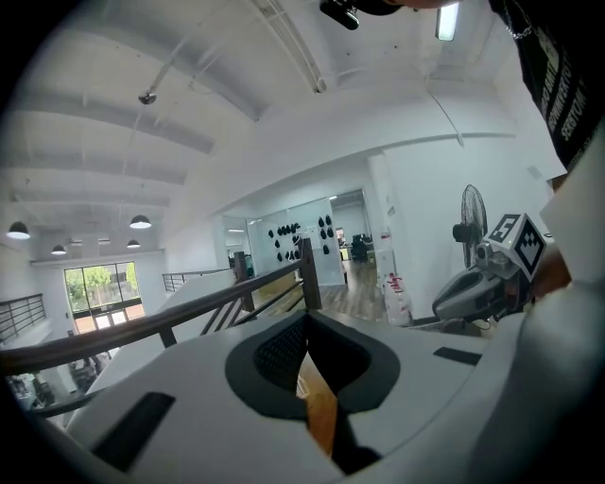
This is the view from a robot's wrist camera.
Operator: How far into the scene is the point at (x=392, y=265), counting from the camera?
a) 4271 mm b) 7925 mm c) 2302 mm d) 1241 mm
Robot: c
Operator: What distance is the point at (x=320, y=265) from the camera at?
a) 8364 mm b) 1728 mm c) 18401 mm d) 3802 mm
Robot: d
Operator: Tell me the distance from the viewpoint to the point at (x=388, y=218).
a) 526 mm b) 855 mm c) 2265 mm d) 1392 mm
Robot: c
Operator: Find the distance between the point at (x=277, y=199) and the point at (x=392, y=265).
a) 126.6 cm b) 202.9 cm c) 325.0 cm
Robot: c
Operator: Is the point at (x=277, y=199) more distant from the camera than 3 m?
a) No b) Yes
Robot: b
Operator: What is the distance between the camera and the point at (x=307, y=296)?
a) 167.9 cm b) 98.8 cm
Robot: a
